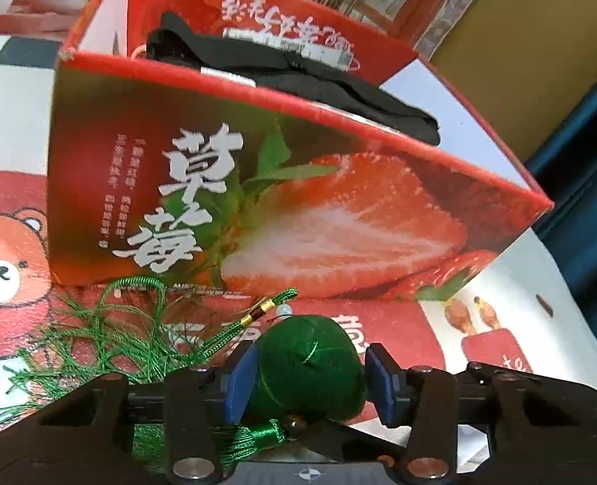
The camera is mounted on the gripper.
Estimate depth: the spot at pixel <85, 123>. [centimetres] Around 11.8 cm.
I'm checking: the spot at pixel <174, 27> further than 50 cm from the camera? No.
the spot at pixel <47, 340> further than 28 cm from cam No.
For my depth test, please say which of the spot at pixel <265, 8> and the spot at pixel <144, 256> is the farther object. The spot at pixel <265, 8>.
